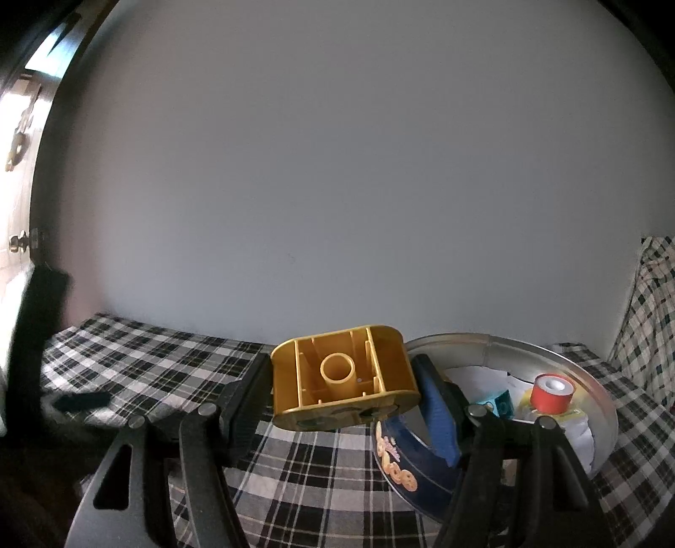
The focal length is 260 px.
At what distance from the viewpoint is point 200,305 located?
16.22 inches

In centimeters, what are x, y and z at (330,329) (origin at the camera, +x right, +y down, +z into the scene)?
(-1.5, 6.1, 40.7)

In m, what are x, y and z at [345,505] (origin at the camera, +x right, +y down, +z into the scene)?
(0.004, 0.162, 0.147)

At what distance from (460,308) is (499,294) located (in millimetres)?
78

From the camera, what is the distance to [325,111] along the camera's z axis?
0.322 m

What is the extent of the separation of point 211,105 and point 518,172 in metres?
0.532

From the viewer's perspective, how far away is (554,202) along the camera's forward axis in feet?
1.079

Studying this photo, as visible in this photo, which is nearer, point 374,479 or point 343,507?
point 343,507

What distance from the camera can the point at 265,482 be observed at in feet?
0.530

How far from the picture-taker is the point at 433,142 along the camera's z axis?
1.067 feet

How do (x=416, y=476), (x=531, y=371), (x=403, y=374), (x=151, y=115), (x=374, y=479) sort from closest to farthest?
(x=403, y=374), (x=416, y=476), (x=374, y=479), (x=531, y=371), (x=151, y=115)

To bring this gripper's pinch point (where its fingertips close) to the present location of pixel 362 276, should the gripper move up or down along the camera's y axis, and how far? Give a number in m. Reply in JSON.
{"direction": "up", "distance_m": 0.057}

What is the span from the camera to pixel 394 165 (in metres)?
0.340

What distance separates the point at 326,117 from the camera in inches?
12.79

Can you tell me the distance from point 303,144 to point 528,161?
37.7cm

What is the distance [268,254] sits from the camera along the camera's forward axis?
385mm

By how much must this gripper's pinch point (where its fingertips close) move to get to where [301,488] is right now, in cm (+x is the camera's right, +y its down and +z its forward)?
(-3.1, 12.1, 3.2)

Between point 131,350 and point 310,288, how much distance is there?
32.8 centimetres

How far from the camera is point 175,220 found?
380 millimetres

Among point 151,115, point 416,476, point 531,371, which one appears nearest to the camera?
point 416,476

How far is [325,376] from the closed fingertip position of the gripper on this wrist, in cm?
3.7

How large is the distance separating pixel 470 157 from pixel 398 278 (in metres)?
0.224

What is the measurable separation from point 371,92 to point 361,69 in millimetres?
49

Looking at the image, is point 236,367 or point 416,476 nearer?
point 416,476

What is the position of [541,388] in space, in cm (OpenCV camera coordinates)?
(21.4, 10.3, 20.0)

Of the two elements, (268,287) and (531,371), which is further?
(268,287)

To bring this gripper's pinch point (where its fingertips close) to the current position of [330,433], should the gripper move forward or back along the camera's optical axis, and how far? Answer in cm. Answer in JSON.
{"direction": "forward", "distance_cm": 10.1}
